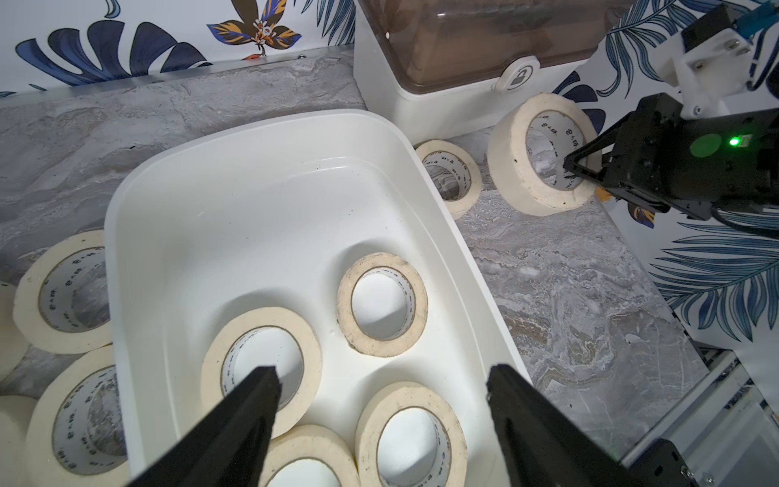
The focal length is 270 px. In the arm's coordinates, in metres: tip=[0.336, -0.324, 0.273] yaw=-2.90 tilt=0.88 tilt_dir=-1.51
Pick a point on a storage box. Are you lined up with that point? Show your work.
Storage box: at (252, 126)
Going straight down, the gripper lands at: (339, 358)
Error right in the image ≈ -0.117 m
Error up in the image ≈ 0.229 m
Image right, in the arm's axes = (cos(yaw), sin(yaw)) = (cos(-2.90), sin(-2.90)) = (-0.971, -0.239)
Image up, in the arm's axes = (-sin(yaw), cos(yaw)) = (0.239, -0.971)
Move = error right × image right + error up × image up = -0.117 × (-0.971, -0.239) + 0.229 × (0.239, -0.971) = (0.168, -0.194) m
Goal = tip + move = (0.336, -0.324) + (0.168, -0.194) = (0.504, -0.518) m
Length of the move = √(0.168² + (-0.194)²) = 0.257 m
Lined up (within 0.02 m)? 0.257 ≥ 0.02, so no
